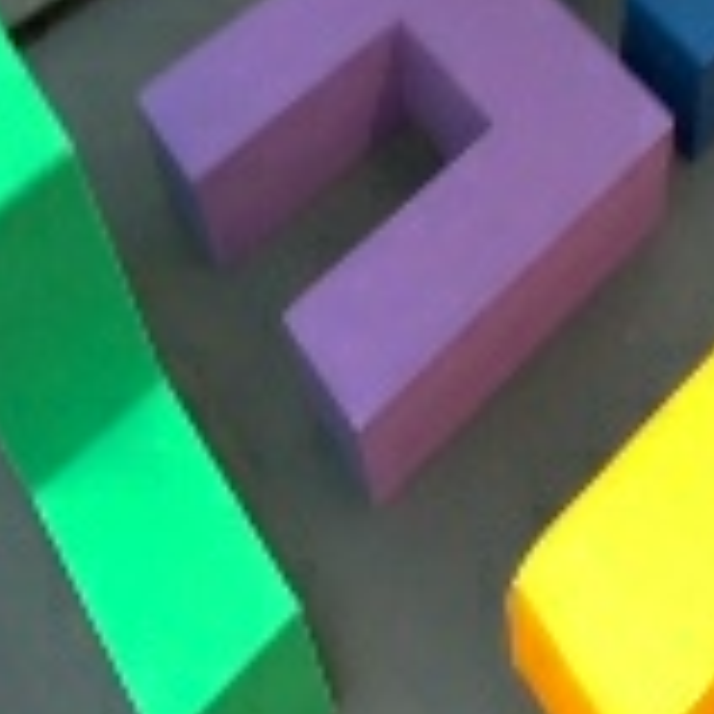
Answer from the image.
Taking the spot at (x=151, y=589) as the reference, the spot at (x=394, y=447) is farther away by 40 millimeters.
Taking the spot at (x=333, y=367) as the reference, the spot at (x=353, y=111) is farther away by 51 millimeters.
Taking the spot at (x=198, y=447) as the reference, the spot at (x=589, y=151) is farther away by 36 millimeters.
